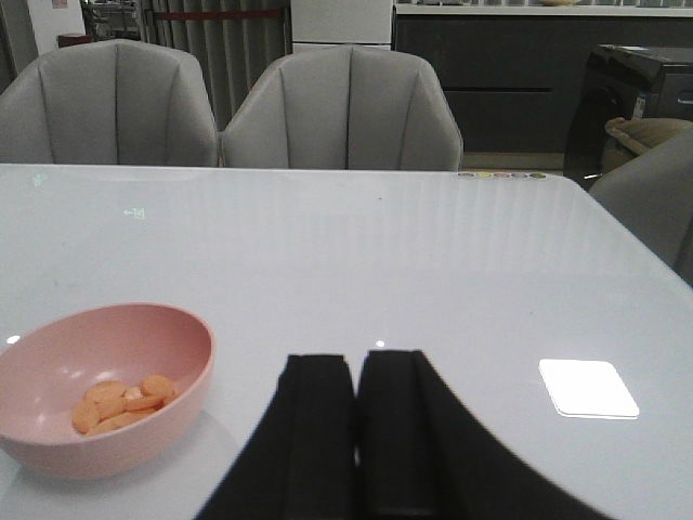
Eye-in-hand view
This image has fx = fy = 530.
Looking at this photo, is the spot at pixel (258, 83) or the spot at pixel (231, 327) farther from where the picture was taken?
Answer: The spot at pixel (258, 83).
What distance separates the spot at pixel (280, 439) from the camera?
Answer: Around 3.2 in.
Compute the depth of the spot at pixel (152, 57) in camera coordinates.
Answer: Around 44.4 in.
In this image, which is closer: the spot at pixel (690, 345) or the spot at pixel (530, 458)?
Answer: The spot at pixel (530, 458).
